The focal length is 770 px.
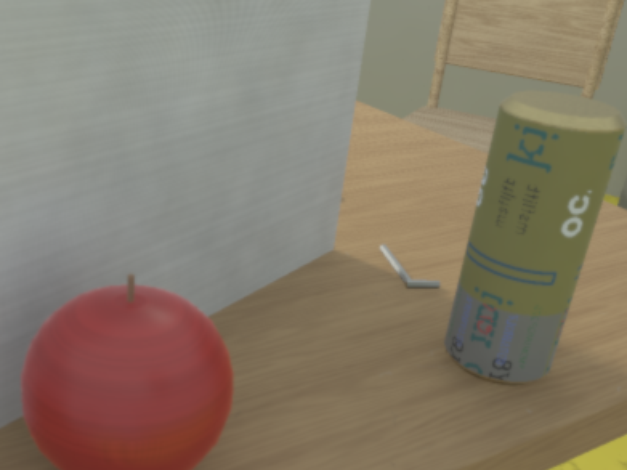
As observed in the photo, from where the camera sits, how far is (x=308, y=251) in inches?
18.95

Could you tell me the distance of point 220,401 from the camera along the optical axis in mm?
268

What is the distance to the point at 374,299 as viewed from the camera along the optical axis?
0.451 m

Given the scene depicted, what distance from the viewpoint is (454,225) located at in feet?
1.884

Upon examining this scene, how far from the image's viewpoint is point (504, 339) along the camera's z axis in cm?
37.0

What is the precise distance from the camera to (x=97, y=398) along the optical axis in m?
0.243

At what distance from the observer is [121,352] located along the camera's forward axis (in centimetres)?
24.8

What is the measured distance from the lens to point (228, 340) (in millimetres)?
388
